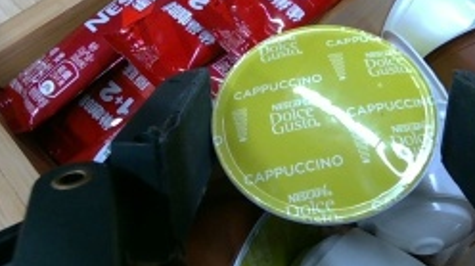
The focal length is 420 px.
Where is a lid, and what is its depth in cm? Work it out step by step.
Pixel: (324, 110)
Edges: (213, 124), (437, 124)
Size in the image = 437 - 213 = 224 px
True size ≈ 4.5 cm
Distance = focal length * true size / size in the image = 420 * 4.5 / 224 = 8.4 cm
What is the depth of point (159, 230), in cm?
6.8
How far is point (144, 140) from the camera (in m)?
0.07
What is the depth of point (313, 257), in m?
0.11
